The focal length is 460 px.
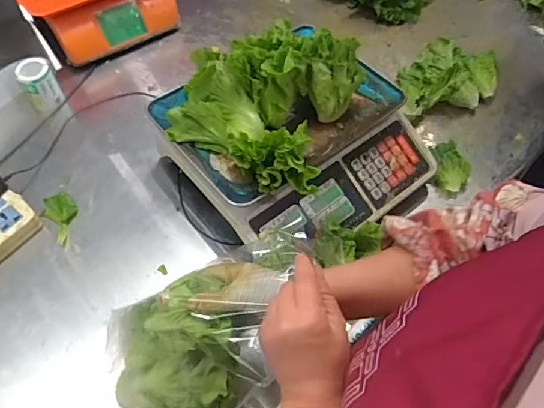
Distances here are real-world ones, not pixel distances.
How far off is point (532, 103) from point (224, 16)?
62.5 centimetres

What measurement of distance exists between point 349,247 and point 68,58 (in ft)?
2.05

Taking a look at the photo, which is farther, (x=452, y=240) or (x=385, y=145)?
(x=385, y=145)

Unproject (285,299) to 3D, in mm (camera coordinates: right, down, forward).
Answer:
(11, 78, 374)

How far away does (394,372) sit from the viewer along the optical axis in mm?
286

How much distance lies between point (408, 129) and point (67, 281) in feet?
1.80

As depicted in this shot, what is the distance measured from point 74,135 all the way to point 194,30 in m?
0.34

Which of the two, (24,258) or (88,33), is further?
(88,33)

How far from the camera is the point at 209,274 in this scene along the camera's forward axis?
1.625 feet

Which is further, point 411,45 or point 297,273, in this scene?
point 411,45

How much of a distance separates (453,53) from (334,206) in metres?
0.40

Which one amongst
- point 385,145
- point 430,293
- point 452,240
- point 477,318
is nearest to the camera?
point 477,318

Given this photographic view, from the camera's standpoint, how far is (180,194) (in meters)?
0.72

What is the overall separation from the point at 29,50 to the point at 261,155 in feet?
2.66

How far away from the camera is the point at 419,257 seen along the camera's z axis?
432 millimetres

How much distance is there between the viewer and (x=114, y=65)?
2.881 ft

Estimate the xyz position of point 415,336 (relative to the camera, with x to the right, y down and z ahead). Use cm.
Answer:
(9.2, 8.5, 29.6)

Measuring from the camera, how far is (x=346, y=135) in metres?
0.65

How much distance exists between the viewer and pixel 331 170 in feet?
2.14

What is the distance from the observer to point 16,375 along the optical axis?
0.57m

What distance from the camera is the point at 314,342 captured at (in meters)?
0.35

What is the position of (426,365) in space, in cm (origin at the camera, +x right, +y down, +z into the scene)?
(9.0, 9.4, 26.8)

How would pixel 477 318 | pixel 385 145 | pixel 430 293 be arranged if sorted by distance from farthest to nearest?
pixel 385 145 → pixel 430 293 → pixel 477 318
